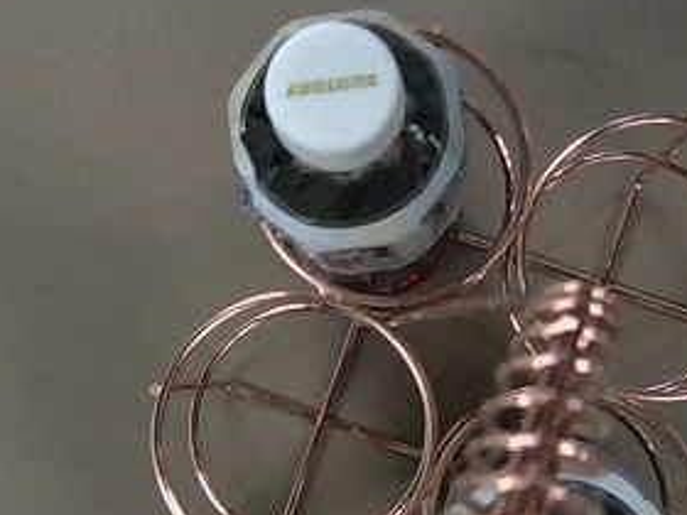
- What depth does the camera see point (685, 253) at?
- 46.0 cm
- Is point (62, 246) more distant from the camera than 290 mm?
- yes
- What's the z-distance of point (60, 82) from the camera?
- 48.9 cm
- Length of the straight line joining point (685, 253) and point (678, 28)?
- 9.3 cm
